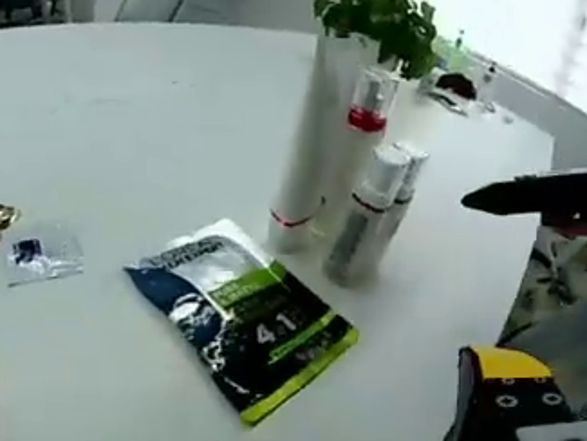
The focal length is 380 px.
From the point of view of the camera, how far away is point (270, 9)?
2840 millimetres

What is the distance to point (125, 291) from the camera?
25.7 centimetres

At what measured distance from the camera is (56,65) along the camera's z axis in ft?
1.864

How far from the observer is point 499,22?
1.918 m

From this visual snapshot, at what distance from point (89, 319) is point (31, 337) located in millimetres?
43

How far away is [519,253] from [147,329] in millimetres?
483

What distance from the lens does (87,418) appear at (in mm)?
175

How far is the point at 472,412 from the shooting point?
2.95 inches

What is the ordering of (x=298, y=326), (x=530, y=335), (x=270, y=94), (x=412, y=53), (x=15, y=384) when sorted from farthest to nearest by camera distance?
1. (x=412, y=53)
2. (x=270, y=94)
3. (x=530, y=335)
4. (x=298, y=326)
5. (x=15, y=384)

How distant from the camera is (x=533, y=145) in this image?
1151mm

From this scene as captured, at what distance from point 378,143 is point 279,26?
296.3cm

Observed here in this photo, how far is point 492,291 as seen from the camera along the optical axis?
0.388 m

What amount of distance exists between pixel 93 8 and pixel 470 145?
268.2 centimetres

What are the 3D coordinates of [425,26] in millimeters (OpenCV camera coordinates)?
(399, -533, 946)

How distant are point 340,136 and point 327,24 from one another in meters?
0.886

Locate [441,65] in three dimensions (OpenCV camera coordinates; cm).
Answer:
(60.0, -57.6, 132.8)

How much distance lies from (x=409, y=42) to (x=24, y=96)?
3.001ft

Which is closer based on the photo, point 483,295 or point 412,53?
point 483,295

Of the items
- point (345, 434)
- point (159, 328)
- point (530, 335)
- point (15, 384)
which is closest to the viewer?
point (15, 384)

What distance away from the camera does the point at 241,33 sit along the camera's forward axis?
1217 millimetres

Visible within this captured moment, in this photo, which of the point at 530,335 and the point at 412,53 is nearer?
the point at 530,335

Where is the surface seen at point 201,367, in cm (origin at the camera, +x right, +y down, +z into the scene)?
(-5.6, 9.7, 23.0)

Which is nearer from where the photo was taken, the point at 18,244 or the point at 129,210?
the point at 18,244
